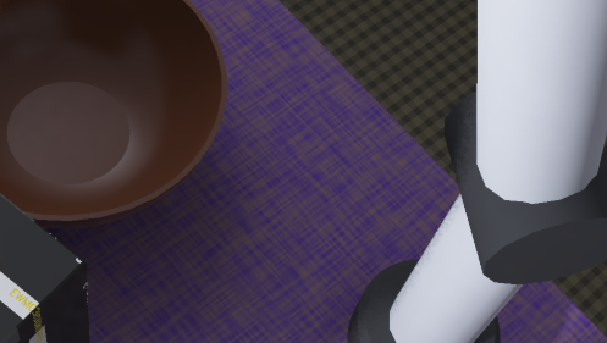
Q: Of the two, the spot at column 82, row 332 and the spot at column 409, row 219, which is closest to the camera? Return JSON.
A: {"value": "spot at column 82, row 332"}
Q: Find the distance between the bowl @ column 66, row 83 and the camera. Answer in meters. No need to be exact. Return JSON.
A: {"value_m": 0.65}
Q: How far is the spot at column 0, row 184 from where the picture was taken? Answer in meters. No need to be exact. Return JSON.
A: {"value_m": 0.61}
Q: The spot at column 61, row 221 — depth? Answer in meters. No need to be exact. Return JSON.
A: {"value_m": 0.55}
